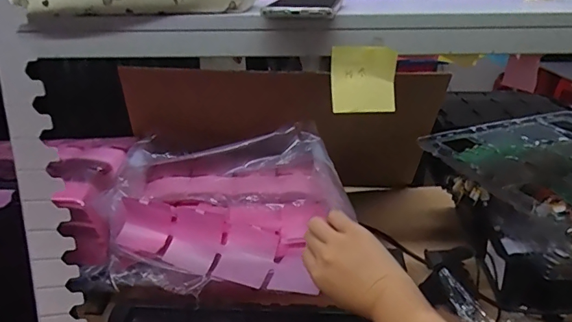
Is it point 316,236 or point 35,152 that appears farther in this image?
point 316,236

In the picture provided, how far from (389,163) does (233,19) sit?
24.40 inches

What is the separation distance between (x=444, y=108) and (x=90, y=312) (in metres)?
0.917

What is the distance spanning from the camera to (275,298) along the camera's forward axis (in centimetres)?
63.1

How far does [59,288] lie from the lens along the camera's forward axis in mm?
296

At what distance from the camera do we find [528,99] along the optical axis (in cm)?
122.3

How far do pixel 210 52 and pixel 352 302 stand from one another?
1.032 feet

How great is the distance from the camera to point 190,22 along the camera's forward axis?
486mm

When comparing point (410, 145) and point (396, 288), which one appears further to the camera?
point (410, 145)

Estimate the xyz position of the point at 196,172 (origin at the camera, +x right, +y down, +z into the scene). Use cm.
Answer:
(-16.7, 2.1, 82.3)

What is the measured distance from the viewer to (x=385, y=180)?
103.3 centimetres

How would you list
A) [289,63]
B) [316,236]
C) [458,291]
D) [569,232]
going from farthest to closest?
[289,63]
[458,291]
[569,232]
[316,236]

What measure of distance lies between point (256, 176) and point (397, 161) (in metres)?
0.373

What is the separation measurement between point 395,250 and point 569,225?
27.1 centimetres

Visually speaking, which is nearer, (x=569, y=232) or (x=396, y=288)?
(x=396, y=288)

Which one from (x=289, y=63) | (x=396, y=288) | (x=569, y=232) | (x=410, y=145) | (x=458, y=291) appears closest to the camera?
(x=396, y=288)

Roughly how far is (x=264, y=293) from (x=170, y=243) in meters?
0.159

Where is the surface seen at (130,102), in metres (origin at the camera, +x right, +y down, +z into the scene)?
(-0.295, -0.111, 0.837)

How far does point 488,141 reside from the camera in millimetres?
850

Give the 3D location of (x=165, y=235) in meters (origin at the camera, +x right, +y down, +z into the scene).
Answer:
(-0.178, 0.111, 0.655)

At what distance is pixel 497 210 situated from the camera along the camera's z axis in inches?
30.77

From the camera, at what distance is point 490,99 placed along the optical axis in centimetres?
124.5

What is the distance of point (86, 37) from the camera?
1.672 ft
